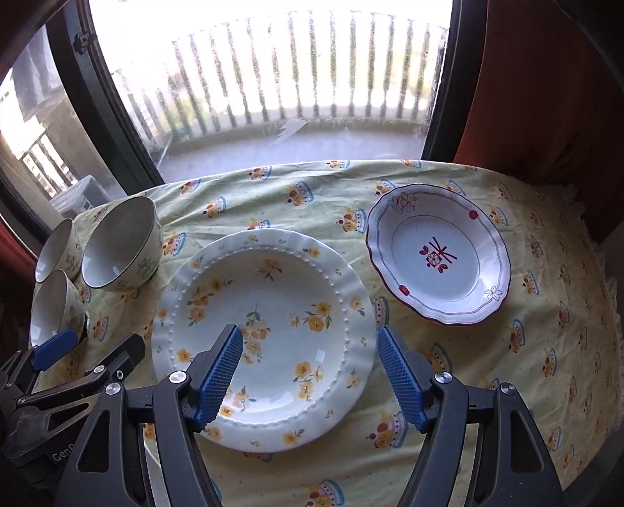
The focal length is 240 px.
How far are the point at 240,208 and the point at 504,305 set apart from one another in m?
0.353

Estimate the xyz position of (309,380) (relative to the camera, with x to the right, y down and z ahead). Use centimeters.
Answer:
(-0.1, 9.4, 18.6)

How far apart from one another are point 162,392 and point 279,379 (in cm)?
14.2

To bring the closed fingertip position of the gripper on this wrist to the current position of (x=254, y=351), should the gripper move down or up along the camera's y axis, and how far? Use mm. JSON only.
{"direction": "down", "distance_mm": 41}

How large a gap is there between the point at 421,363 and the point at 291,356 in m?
0.140

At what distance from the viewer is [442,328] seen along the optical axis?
21.1cm

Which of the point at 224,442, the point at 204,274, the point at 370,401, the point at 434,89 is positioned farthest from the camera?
the point at 434,89

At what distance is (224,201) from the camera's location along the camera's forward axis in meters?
0.309

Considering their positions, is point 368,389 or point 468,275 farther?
point 468,275

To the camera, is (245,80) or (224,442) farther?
(245,80)

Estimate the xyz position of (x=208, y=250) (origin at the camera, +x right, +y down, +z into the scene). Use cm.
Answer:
(-10.5, -1.8, 23.2)

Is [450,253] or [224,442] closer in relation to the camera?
[224,442]

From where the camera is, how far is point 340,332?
19.2cm

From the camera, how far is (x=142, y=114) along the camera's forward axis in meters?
0.368

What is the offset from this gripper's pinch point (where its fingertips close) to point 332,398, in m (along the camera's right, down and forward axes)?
(0.016, 0.062, 0.032)

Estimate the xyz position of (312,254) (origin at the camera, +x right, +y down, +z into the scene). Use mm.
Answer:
(3, -13, 222)

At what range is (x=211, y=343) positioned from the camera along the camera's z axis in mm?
211

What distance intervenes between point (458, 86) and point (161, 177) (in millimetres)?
759

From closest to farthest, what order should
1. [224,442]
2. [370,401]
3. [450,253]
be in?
[224,442] → [370,401] → [450,253]

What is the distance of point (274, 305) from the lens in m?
0.227

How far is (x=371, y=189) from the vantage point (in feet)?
0.999

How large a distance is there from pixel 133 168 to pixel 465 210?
67.7 cm

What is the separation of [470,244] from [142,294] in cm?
41.3

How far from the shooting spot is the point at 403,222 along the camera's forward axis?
0.867 feet

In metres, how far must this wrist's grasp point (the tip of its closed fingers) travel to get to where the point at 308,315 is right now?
0.089

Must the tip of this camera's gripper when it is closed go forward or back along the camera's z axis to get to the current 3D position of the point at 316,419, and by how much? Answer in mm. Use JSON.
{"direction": "forward", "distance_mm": 25}

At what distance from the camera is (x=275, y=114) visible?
0.439 meters
